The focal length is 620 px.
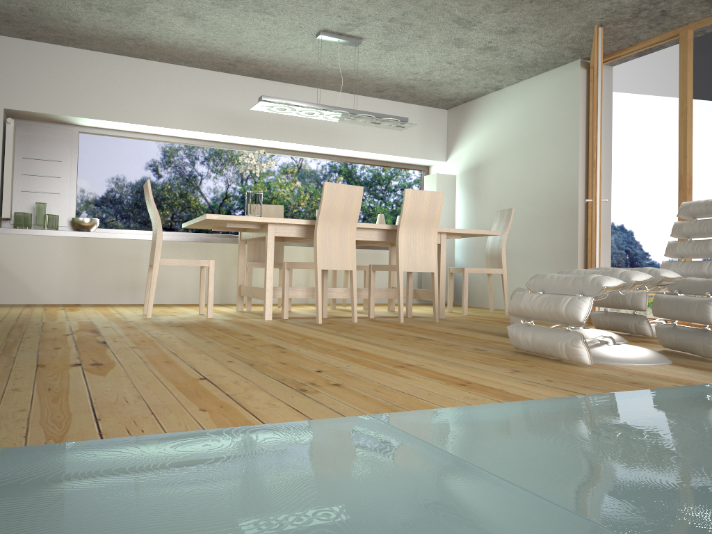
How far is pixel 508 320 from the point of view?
5.13 m

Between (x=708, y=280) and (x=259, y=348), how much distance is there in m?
2.22

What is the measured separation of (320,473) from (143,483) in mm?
319

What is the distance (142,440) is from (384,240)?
12.2ft

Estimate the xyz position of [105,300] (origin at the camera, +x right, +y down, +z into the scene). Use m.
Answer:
(-2.43, 0.51, 5.98)

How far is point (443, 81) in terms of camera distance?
261 inches

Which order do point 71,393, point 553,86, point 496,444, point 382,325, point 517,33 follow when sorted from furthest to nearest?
point 553,86, point 517,33, point 382,325, point 71,393, point 496,444

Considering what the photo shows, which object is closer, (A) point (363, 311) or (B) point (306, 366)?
(B) point (306, 366)

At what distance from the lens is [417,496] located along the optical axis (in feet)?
3.50

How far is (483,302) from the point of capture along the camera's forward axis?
7.02 metres

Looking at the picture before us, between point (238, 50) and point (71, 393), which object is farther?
point (238, 50)

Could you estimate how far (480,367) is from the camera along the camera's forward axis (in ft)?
8.36

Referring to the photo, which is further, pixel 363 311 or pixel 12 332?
pixel 363 311

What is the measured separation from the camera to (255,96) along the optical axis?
6.69 meters

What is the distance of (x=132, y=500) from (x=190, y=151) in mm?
6144

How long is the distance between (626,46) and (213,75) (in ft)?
13.3

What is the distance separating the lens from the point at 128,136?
6486mm

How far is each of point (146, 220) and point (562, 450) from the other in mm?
5906

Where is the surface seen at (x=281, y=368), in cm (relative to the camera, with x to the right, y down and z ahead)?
(-29, 47, 240)

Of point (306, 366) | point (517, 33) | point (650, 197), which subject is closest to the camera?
point (306, 366)

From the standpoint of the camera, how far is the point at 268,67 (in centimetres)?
635

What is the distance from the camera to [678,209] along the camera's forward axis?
465cm

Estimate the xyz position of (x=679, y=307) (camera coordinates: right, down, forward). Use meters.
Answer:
(1.60, 0.29, 3.05)
